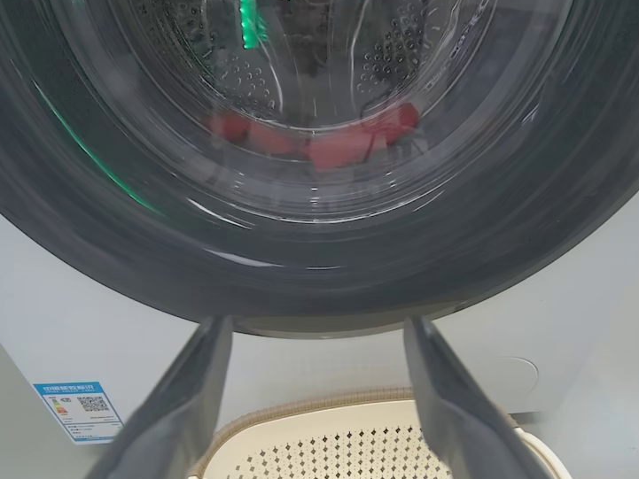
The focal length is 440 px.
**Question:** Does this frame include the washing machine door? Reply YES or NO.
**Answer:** YES.

